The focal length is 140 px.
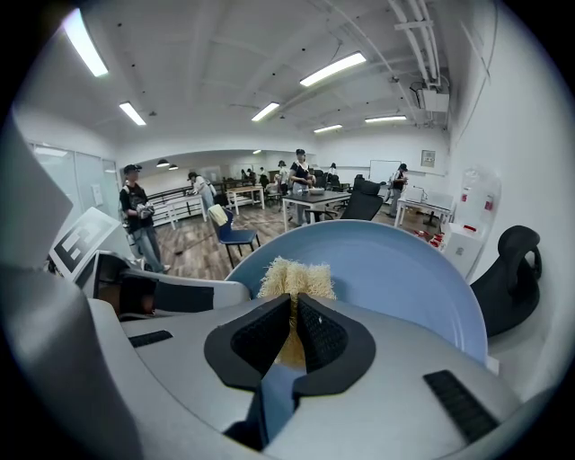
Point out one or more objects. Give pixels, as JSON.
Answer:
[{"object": "blue plate", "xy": [404, 279]}, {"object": "sponge", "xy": [296, 281]}]

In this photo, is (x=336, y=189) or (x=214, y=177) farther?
(x=214, y=177)

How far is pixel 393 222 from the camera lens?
10.183 feet

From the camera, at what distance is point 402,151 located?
3564 millimetres

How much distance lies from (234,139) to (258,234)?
3.588m

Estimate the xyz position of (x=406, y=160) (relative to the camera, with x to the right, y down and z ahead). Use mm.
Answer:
(3831, -2398, 3564)

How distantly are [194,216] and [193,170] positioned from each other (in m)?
1.726

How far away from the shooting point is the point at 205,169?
4.305m

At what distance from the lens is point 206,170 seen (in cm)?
434.0

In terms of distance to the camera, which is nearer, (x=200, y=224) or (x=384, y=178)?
(x=200, y=224)

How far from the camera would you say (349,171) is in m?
5.323

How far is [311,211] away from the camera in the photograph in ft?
4.973

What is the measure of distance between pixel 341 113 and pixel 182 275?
6258mm

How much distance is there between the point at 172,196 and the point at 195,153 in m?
1.738

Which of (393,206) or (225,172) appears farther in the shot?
(225,172)

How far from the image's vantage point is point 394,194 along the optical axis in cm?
331.1

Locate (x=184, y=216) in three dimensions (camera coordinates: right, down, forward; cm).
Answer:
(-388.4, -48.1, 406.8)

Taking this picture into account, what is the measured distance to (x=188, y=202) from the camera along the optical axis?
393.2cm
